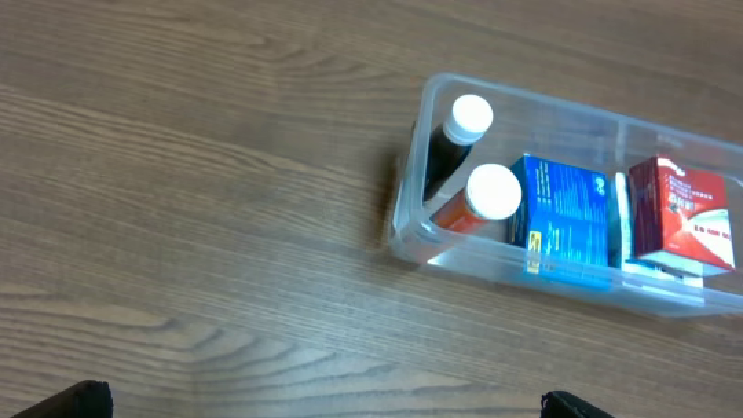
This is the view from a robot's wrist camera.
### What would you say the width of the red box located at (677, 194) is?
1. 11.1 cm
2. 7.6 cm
2

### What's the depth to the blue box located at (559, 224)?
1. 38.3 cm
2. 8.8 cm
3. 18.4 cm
1

